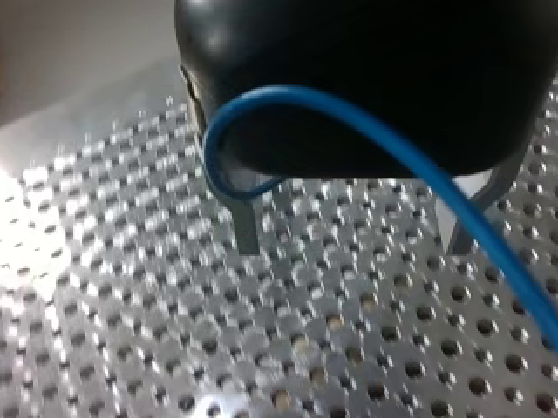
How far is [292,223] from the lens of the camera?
29.9 centimetres

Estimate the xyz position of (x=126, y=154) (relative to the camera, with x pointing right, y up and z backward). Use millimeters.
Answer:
(-100, 36, -358)

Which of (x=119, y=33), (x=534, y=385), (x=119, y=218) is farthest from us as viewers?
(x=119, y=33)

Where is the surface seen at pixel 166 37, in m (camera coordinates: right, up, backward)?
(-0.327, 0.501, -1.593)

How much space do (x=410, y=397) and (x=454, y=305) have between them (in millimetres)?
50

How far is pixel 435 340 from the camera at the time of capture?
0.244 m

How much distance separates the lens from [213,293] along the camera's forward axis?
285mm

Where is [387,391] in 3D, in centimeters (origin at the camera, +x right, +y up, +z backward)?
(4.9, -8.3, -23.5)

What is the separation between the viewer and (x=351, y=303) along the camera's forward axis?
26.3 centimetres

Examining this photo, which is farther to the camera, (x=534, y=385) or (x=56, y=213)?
(x=56, y=213)

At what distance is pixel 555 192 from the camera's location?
0.278m

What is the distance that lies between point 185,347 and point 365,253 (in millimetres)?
104

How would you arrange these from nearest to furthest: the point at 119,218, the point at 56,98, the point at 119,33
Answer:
the point at 119,218 < the point at 56,98 < the point at 119,33

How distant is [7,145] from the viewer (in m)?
0.386

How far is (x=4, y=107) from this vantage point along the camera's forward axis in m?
1.534

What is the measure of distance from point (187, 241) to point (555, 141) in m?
0.217

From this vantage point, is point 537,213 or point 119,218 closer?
point 537,213

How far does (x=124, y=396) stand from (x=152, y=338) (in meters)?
0.030

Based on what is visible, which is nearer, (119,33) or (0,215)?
(0,215)

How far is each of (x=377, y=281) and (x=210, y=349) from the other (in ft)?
0.301

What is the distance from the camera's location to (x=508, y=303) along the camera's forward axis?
0.808 feet

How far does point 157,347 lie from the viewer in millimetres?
272

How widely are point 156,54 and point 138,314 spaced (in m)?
1.386
